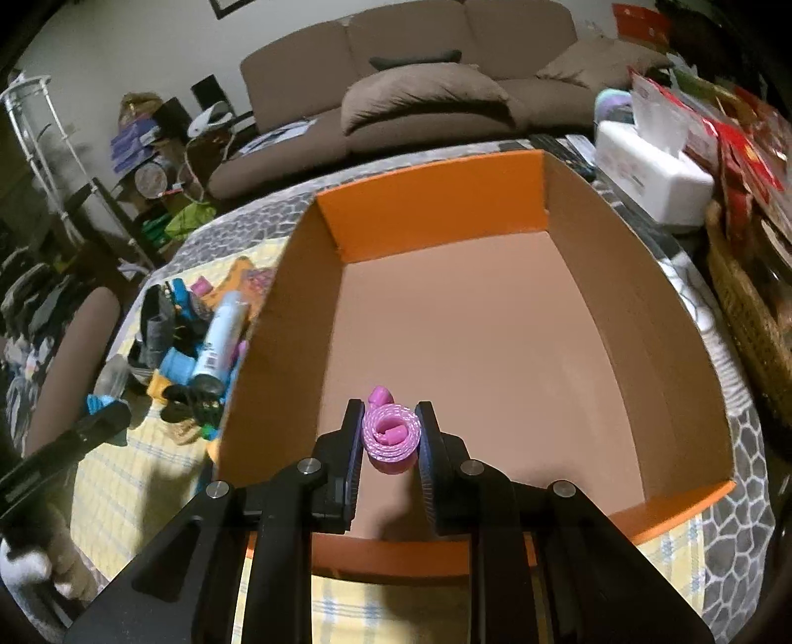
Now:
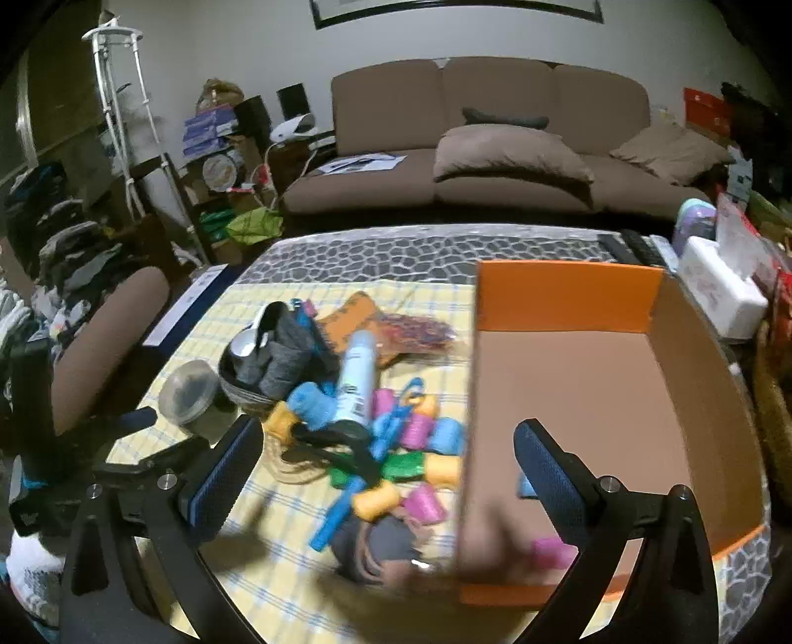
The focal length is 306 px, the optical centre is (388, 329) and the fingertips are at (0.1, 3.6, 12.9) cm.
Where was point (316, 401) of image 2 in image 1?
[173, 363]
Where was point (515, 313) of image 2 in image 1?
[375, 238]
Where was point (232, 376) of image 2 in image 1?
[135, 360]
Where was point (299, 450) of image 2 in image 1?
[172, 409]
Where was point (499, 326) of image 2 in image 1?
[365, 255]
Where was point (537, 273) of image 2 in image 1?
[387, 189]
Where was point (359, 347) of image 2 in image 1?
[223, 306]
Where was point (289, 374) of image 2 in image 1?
[158, 345]
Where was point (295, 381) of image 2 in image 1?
[165, 349]
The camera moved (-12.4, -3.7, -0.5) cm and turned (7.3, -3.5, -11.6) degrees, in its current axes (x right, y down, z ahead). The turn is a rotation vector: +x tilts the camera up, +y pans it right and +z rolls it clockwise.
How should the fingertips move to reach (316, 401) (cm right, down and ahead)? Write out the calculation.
Match in image 1: (173, 363)
Lens distortion: too large to triangulate
Estimated depth ≈ 23.4 cm
Right of the camera ≈ -5.8 cm
Down from the camera ≈ 5.8 cm
Offset = (right, down, depth) - fingertips = (-5.8, 5.8, 23.4) - (0.1, 3.6, 12.9) = (-5.9, 2.2, 10.5) cm
Between the fingers? no
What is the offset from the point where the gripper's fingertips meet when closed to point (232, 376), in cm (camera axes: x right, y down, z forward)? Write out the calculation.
Match in image 1: (135, 360)
Lens distortion: too large to triangulate
Estimated depth ≈ 29.0 cm
Right of the camera ≈ -16.5 cm
Down from the camera ≈ 5.0 cm
Offset = (right, down, depth) - fingertips = (-16.5, 5.0, 29.0) - (0.1, 3.6, 12.9) = (-16.6, 1.4, 16.1) cm
Between the fingers? no
